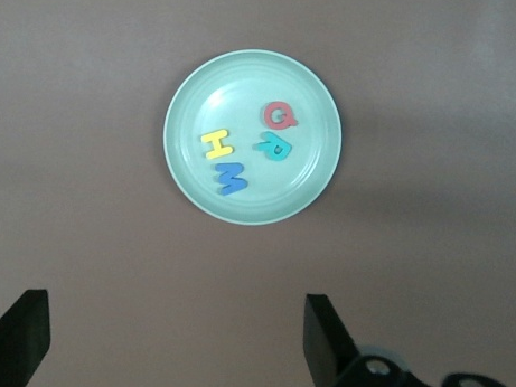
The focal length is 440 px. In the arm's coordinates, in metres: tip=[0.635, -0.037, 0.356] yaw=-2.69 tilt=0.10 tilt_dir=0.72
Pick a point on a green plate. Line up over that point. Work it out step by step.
Green plate: at (252, 124)
Going straight down, the gripper lands at: (224, 169)
Gap right in the picture ≈ 0.034 m
Gap up in the picture ≈ 0.054 m
Picture right, in the arm's axes = (cos(yaw), sin(yaw)) = (cos(-2.69), sin(-2.69)) = (-0.900, -0.436)
Picture up, in the arm's axes = (-sin(yaw), cos(yaw)) = (0.436, -0.900)
Move = gap right · picture right + gap up · picture up = 0.034 · (-0.900, -0.436) + 0.054 · (0.436, -0.900) = (-0.007, -0.063) m
New position = tip + move = (0.635, -0.037) + (-0.007, -0.063) = (0.628, -0.100) m
Length of the move = √((-0.007)² + (-0.063)²) = 0.063 m
Lined up before the move (within 0.02 m)? 0.063 ≥ 0.02, so no
